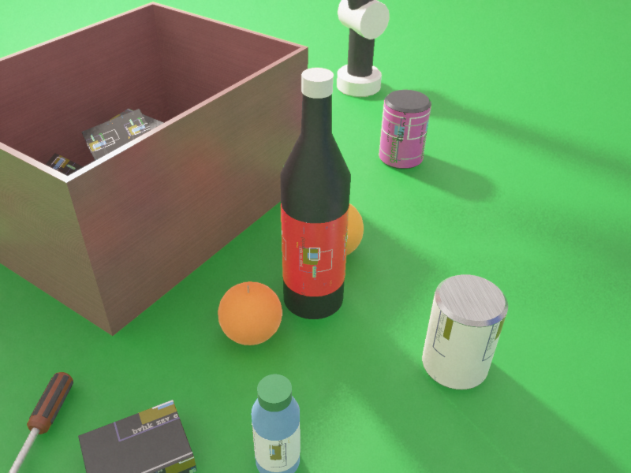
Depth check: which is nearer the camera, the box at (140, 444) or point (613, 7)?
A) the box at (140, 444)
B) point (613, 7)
A
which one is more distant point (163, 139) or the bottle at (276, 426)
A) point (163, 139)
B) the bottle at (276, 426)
A
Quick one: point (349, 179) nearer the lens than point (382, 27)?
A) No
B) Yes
B
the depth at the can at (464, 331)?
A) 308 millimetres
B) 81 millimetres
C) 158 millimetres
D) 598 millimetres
D
